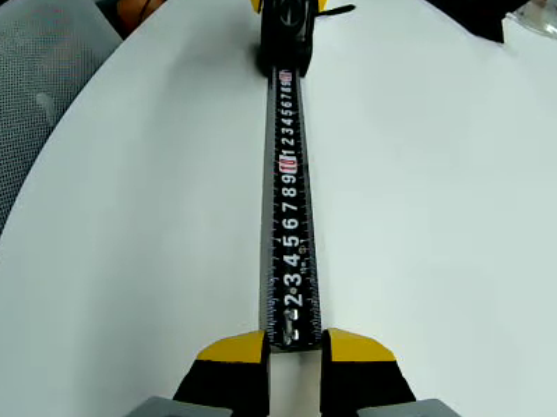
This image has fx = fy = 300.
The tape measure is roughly 1 inch across.
